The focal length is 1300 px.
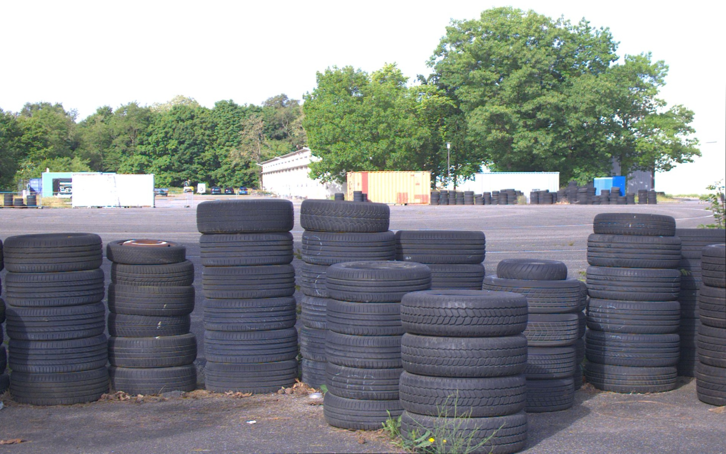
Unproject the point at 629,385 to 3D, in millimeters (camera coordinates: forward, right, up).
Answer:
(8724, 1810, -1089)

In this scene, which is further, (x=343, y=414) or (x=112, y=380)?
(x=112, y=380)

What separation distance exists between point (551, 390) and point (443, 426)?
1725 mm

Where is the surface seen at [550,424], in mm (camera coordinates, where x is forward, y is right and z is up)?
(7987, 1173, -1234)

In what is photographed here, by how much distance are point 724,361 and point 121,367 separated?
13.0ft

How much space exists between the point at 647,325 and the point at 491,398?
8.09 feet

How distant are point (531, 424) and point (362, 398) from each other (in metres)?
1.12

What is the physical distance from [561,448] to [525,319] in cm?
95

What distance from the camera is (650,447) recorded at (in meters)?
7.22

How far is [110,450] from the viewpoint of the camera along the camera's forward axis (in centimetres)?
724

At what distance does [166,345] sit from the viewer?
8.63 metres

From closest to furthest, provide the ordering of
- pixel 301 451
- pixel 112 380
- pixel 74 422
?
pixel 301 451
pixel 74 422
pixel 112 380

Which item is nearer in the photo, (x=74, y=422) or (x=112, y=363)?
(x=74, y=422)

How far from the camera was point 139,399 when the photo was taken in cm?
865

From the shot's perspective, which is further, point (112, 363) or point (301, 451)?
point (112, 363)

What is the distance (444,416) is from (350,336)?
0.96 m

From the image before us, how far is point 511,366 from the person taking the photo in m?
6.58

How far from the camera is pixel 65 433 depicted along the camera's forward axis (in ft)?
25.5

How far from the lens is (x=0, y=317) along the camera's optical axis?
8586 millimetres

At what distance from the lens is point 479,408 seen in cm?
658

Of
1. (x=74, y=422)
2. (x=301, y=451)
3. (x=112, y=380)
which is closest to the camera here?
(x=301, y=451)

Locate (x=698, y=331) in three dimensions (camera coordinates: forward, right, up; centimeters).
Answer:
(937, 244, -79)

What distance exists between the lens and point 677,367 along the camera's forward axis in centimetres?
869
